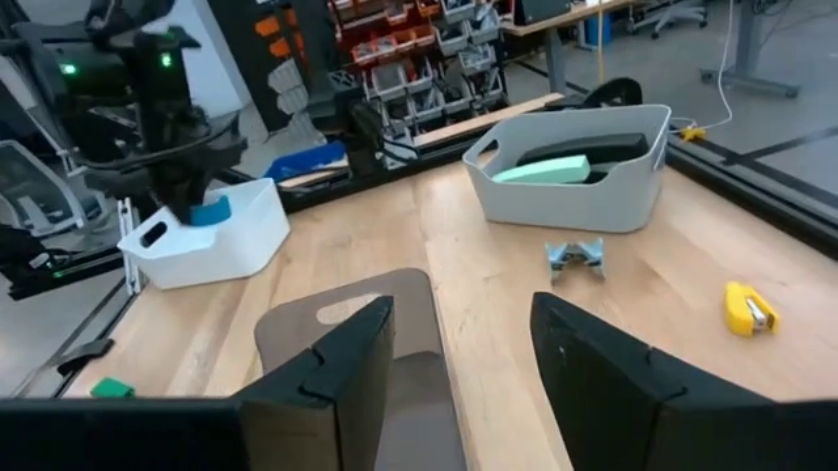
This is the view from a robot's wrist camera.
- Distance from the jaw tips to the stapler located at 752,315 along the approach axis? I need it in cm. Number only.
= 15.3
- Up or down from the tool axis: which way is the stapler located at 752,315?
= down
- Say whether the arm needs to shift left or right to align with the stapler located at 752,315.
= right
